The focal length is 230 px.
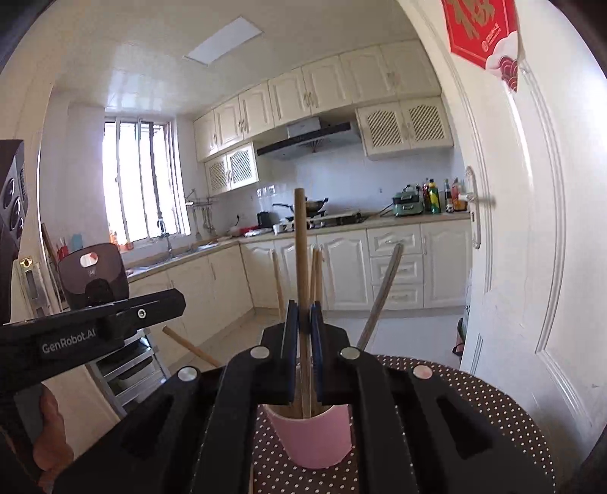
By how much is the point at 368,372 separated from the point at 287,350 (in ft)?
0.10

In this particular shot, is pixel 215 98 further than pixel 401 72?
Yes

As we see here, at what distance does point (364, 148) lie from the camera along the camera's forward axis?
1.74 metres

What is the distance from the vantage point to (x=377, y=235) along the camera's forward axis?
1.63 meters

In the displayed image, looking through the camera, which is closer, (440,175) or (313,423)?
(313,423)

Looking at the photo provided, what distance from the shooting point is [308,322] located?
4.27 inches

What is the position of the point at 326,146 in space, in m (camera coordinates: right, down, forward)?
(0.230, -0.939, 1.991)

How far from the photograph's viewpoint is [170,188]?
2166 mm

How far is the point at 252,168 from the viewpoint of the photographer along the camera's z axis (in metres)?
2.23

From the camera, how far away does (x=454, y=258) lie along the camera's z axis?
1.42m

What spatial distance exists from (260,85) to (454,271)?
7.725ft

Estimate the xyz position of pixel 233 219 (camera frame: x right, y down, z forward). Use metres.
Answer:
(-0.824, -0.362, 2.789)

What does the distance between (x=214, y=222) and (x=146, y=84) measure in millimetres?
1714

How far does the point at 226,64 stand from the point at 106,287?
1.88 m

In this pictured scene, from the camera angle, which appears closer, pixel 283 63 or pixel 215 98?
pixel 283 63

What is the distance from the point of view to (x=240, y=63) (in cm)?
147.8

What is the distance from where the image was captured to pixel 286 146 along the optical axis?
1860 millimetres

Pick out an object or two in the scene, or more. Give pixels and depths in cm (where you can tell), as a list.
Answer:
- thin wooden chopstick (277, 273)
- grey chopstick (383, 289)
- thicker wooden chopstick (300, 247)
- pink cup (311, 437): 15.9 cm
